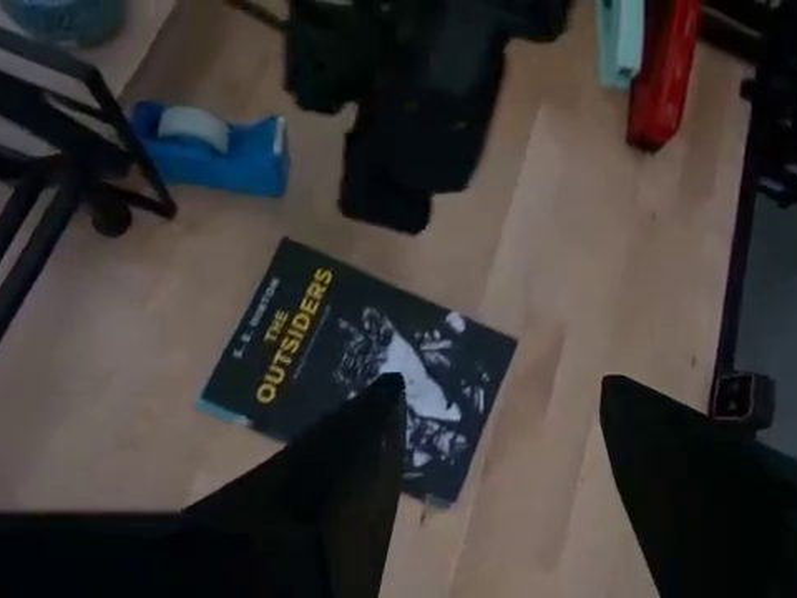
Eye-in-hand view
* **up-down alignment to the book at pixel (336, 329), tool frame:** Down: 11.0 cm.
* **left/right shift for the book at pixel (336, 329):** Left: 10.3 cm.
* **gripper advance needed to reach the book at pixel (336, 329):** 30.0 cm.
